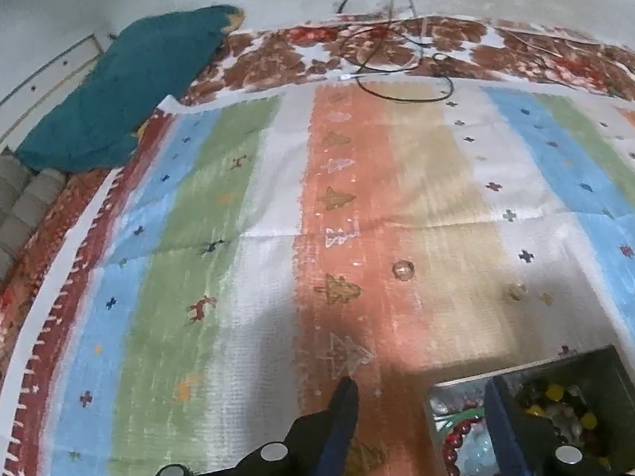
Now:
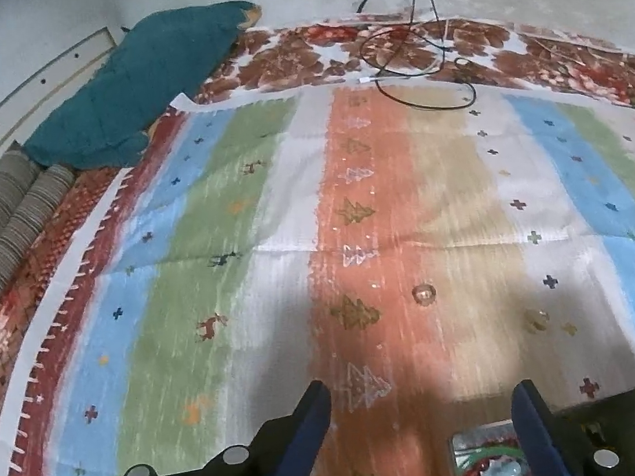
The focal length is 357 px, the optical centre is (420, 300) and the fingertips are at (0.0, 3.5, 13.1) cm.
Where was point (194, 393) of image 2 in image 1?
[184, 372]
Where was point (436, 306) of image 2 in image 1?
[415, 281]
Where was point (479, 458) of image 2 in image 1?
[460, 421]
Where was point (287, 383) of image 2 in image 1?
[273, 356]
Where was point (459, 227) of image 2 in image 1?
[437, 209]
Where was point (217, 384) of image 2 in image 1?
[206, 361]
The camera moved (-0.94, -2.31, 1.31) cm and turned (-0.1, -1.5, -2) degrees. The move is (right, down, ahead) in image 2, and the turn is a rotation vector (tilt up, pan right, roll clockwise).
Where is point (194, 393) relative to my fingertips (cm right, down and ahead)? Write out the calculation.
In image 1: (184, 372)
Lens distortion: too large to triangulate
Depth ≈ 24.0 cm
Right of the camera ≈ -18.3 cm
Down from the camera ≈ 7.6 cm
From the fingertips = (right, down, depth) - fingertips = (-18.3, 7.6, 24.0) - (0.0, 3.5, 13.1) = (-18.3, 4.1, 10.9) cm
If I closed now, would that point be between the fingertips? no
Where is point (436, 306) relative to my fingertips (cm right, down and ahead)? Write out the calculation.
In image 1: (415, 281)
Lens distortion: small
Without the rotation = (415, 281) rotated by (0.1, 1.5, 2) degrees = (425, 280)
Disparity in y = 280 - 306 = -26 px
Pixels from centre = 280 - 300 = -20 px
Depth = (focal length * move down - pixels from centre * move ahead) / disparity = (357 * (-2.31) - (-20) * 1.31) / (-26) = (-824.67 - (-26.2)) / (-26) = -798.47 / (-26) = 30.7 cm
Right of the camera = (x - centre x) * depth / focal length = (436 - 420) * 30.7 / 357 = 1.4 cm
Down from the camera = (y - centre y) * depth / focal length = (306 - 300) * 30.7 / 357 = 0.5 cm
From the fingertips = (right, down, depth) - fingertips = (1.4, 0.5, 30.7) - (0.0, 3.5, 13.1) = (1.4, -3.0, 17.6) cm
If I closed now, would that point be between the fingertips? no
